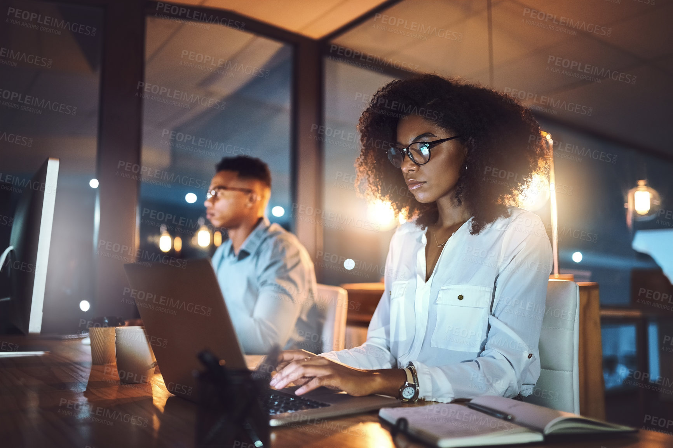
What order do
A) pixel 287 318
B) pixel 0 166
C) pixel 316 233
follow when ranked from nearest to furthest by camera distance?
1. pixel 287 318
2. pixel 0 166
3. pixel 316 233

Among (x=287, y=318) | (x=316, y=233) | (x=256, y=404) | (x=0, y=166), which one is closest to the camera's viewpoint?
(x=256, y=404)

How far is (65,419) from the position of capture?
93cm

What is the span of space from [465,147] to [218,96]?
276 cm

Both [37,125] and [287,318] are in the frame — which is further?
[37,125]

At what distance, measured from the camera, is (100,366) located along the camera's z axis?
1.55 m

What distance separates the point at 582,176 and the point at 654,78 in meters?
0.72

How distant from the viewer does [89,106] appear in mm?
3365

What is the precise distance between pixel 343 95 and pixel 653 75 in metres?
2.27

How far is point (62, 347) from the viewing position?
2.07 meters

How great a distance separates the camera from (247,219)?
2891mm

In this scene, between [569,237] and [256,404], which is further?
[569,237]

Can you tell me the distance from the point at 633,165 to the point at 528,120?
5.59ft

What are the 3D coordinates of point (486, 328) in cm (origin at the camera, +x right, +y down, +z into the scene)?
(43, 30, 147)

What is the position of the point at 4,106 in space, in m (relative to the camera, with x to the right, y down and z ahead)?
(-2.10, -0.74, 3.21)

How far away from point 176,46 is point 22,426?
3409 millimetres

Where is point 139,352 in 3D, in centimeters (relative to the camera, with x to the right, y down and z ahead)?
(-50, 32, 128)

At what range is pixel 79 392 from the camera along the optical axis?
3.87 feet

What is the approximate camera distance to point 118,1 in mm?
3439

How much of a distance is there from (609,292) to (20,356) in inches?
124

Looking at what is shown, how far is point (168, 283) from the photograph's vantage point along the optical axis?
93cm

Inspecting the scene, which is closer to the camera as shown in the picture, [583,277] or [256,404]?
[256,404]

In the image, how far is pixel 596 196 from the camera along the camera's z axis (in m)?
3.28
